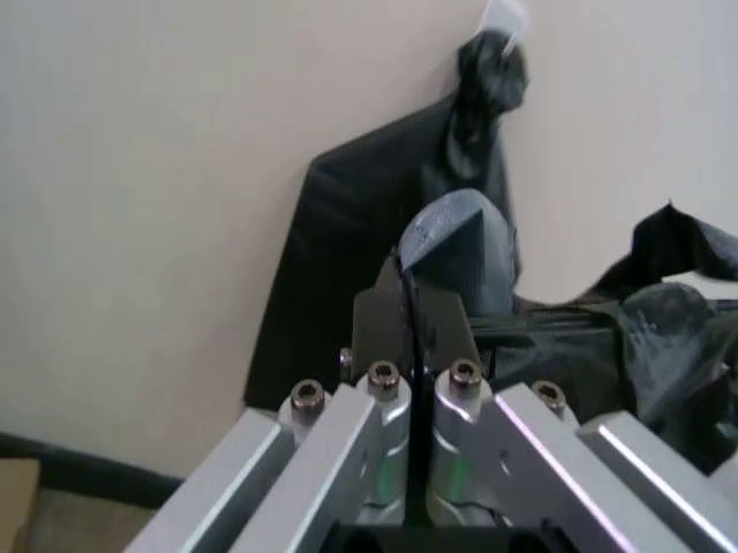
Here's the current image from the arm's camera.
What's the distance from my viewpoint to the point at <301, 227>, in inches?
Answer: 16.8
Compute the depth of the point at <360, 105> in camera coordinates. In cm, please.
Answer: 42.0
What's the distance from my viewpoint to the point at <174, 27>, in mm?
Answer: 365
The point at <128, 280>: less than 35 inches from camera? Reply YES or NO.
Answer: YES
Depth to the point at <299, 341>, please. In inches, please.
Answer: 17.9
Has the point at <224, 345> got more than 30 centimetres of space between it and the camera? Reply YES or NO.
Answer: YES
